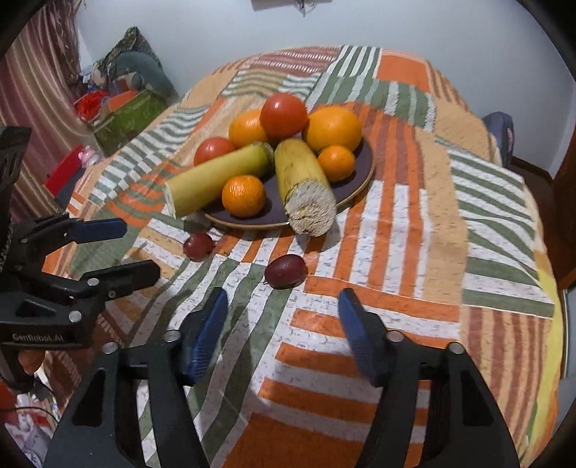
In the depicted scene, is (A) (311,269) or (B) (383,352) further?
(A) (311,269)

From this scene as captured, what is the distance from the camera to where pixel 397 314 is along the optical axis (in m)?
0.124

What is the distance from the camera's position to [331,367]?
10.7 centimetres

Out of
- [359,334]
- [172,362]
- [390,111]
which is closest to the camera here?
[172,362]

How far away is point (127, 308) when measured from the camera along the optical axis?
0.502ft

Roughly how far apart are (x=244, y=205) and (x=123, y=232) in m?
0.117

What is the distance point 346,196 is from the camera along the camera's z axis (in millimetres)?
165

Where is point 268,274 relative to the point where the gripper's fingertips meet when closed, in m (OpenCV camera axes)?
(-0.010, -0.013, 0.016)

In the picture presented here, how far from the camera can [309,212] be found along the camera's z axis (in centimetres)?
13.3

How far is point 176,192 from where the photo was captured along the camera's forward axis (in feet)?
0.536

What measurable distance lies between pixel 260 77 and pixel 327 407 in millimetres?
506

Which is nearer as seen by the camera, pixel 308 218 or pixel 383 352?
pixel 383 352

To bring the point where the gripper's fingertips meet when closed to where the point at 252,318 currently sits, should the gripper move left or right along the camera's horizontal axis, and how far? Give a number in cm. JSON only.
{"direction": "left", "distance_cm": 2.0}

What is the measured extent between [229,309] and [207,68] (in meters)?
1.519

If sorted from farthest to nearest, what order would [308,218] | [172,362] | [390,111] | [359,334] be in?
[390,111] > [308,218] > [359,334] > [172,362]

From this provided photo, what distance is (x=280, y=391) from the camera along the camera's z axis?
0.333 feet

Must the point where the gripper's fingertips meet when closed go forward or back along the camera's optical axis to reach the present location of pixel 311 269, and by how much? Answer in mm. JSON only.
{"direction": "forward", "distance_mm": 21}

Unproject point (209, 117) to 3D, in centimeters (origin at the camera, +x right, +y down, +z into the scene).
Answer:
(-13.4, -22.4, 35.3)

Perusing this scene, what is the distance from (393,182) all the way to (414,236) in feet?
0.212

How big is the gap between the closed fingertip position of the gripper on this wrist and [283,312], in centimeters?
1.2

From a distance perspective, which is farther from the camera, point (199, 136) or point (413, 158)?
point (199, 136)

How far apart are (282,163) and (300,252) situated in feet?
0.223

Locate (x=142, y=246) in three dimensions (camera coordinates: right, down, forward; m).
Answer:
(-0.148, 0.008, 0.204)

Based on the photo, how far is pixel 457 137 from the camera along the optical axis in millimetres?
249

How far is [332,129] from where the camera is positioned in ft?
0.610

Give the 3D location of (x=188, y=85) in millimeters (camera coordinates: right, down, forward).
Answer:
(-641, -1062, 1172)

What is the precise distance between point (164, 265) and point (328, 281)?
0.143 m
